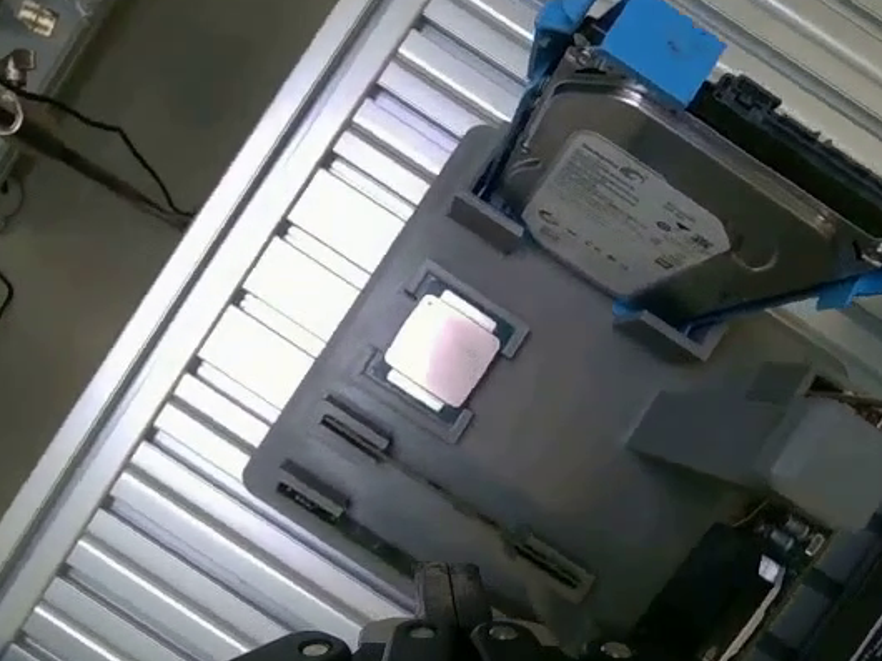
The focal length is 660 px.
Does a 0.027 m opening suffice to grasp the square processor @ (445,345) across its width? Return a boolean.

false

